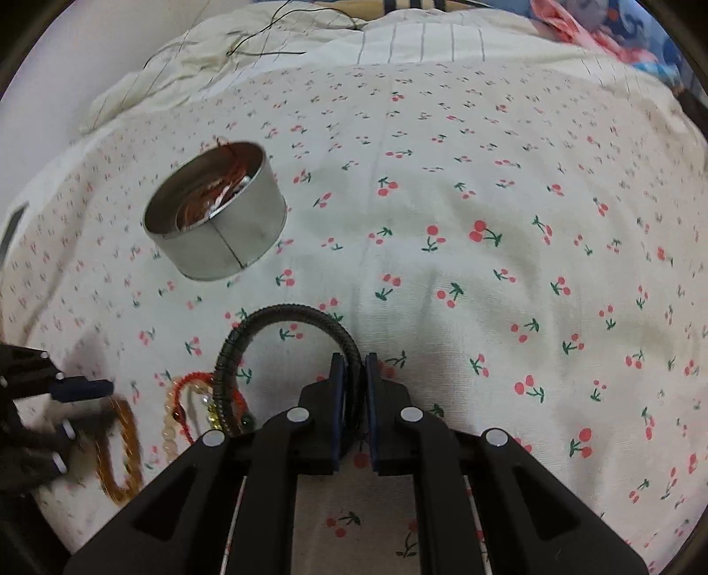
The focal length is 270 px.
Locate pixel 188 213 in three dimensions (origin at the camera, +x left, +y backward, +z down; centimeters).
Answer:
(12.6, -17.1, -6.3)

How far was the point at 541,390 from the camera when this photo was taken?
0.100m

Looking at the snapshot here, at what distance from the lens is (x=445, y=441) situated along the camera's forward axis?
66mm

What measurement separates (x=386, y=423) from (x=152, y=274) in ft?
0.661

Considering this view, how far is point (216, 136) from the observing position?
0.256m

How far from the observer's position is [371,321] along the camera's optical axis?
0.397 feet

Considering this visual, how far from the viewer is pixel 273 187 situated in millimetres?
163

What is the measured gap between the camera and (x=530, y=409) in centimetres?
9.6

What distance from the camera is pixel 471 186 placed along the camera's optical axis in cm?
14.6

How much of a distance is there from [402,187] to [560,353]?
0.429 feet

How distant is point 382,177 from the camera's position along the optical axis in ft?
0.545

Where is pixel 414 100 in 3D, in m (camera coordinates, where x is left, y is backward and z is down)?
(-0.060, -0.220, -0.200)

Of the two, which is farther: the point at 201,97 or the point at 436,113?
the point at 201,97

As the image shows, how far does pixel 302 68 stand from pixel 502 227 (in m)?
0.457

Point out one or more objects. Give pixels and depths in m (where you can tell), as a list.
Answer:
- rumpled striped duvet (398, 40)
- tin (221, 239): 0.143 m
- thin black cable (265, 53)
- black ribbed bracelet (301, 312)

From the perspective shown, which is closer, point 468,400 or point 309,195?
point 468,400

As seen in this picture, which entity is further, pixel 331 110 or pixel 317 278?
pixel 331 110

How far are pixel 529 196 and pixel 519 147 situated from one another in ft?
0.230
